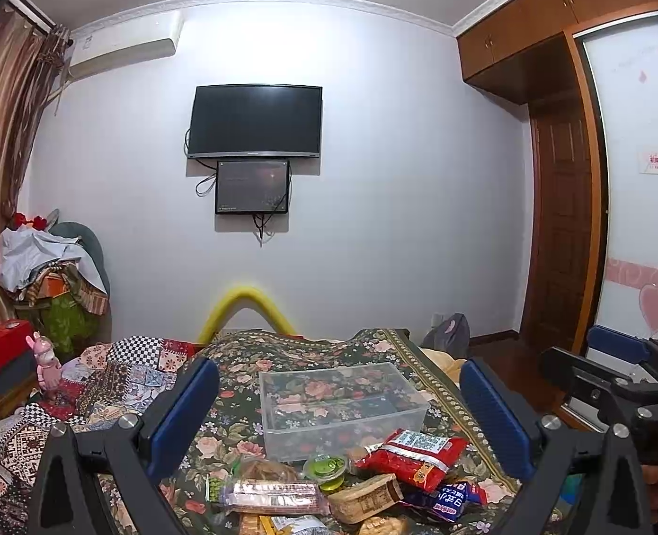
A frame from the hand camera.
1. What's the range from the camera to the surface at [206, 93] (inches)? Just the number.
51.3
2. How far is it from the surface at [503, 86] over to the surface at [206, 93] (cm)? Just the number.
204.6
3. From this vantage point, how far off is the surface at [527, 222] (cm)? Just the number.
196.3
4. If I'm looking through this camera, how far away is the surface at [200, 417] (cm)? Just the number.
9.0
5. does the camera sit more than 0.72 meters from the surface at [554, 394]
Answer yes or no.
yes
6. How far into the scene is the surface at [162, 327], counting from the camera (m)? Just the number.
1.519
